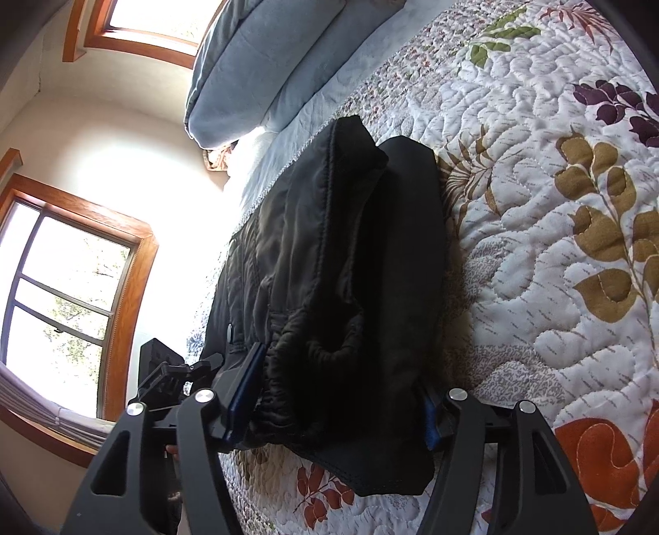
> Where in the image can you see the pants? (Use "unknown" if it's out of view.)
(342, 264)
> Can you tell how far pixel (402, 326) is from the camera? Reply in plain English.
10.5 cm.
